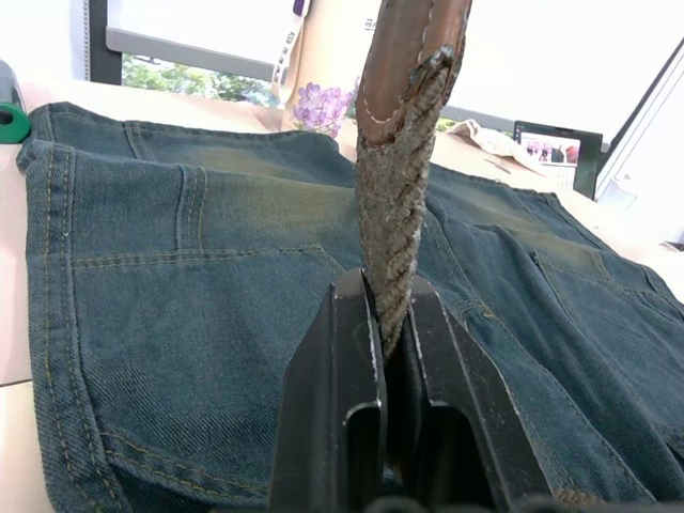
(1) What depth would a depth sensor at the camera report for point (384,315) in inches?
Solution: 2.8 inches
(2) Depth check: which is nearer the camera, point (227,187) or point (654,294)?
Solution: point (227,187)
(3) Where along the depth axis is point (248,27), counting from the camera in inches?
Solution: 25.6 inches
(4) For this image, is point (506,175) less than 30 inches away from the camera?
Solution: yep
